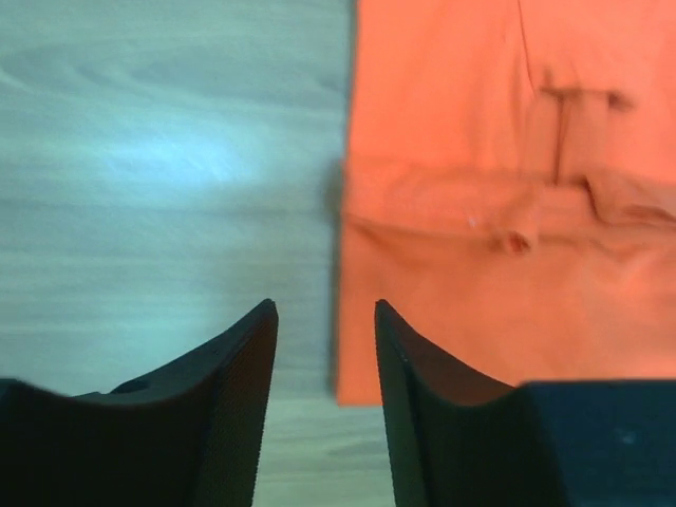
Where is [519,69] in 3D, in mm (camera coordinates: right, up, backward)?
(100, 107, -231)

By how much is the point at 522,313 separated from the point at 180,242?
0.205 metres

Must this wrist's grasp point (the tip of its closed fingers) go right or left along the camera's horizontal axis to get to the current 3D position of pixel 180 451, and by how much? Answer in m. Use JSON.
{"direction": "left", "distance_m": 0.017}

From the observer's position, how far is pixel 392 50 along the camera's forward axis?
0.216 meters

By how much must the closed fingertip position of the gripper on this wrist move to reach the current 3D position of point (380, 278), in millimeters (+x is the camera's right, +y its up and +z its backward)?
(28, 6, -86)

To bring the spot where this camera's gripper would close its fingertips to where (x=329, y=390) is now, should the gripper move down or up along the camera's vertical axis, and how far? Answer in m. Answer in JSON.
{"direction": "down", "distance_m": 0.061}

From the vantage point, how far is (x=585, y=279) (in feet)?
0.863

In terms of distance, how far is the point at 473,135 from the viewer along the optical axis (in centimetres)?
23.3

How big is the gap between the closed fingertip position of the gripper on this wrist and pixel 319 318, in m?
0.088

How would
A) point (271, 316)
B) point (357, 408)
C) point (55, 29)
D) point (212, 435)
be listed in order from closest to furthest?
point (212, 435) → point (271, 316) → point (55, 29) → point (357, 408)

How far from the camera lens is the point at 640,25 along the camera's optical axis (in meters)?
0.240

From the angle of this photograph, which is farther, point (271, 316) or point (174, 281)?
point (174, 281)

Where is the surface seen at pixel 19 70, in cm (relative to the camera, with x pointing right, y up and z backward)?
(-14.9, 8.8, -18.9)

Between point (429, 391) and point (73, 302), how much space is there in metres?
0.209

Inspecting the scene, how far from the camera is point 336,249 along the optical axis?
23.1 centimetres

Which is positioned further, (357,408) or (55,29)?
(357,408)

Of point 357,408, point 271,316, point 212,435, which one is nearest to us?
point 212,435

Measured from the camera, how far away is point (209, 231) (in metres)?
0.217

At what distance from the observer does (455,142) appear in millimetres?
231

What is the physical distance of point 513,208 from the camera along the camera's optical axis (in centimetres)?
23.9

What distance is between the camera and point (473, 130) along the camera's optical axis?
9.14 inches

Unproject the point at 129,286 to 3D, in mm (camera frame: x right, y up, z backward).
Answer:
(-110, -14, -214)

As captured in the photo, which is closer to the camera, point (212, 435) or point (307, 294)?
point (212, 435)

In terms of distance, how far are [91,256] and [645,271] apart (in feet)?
1.101

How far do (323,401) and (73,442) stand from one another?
0.215 metres

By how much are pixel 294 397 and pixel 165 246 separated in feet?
0.366

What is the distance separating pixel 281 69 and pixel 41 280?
0.530ft
